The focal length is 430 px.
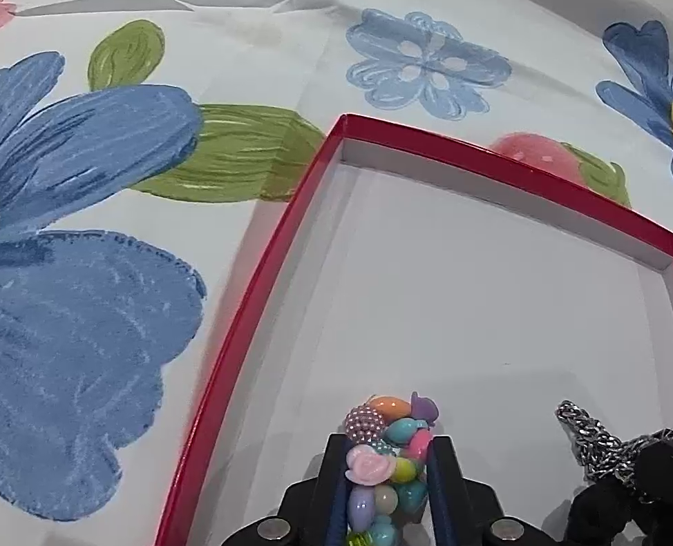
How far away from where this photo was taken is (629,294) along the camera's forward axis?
18.4 cm

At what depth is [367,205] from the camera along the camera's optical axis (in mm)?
190

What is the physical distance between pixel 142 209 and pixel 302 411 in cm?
10.0

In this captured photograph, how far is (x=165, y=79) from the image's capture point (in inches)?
7.98

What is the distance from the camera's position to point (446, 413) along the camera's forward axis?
0.13 meters

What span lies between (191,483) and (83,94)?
203 mm

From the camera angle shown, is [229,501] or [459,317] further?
[459,317]

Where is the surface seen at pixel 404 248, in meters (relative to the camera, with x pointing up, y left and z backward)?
(0.010, -0.028, -0.177)

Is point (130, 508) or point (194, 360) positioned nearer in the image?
point (130, 508)

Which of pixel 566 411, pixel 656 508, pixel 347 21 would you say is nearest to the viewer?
pixel 656 508

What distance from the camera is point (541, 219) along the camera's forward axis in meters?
0.20

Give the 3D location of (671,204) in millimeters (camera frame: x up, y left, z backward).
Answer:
(61, -238, -237)

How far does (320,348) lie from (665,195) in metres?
0.28

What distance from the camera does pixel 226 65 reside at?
0.22 meters

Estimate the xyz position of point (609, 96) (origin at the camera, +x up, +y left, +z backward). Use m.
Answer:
(0.165, -0.227, -0.293)

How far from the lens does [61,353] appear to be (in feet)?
0.39

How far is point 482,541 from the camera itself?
0.214 feet

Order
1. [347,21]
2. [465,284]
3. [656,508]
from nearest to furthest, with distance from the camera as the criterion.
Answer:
[656,508]
[465,284]
[347,21]

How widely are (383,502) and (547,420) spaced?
0.244 ft

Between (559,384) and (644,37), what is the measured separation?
0.40m

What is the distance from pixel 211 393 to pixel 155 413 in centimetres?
2.4

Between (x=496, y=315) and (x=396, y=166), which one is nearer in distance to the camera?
(x=496, y=315)

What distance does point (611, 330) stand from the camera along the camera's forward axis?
168 mm
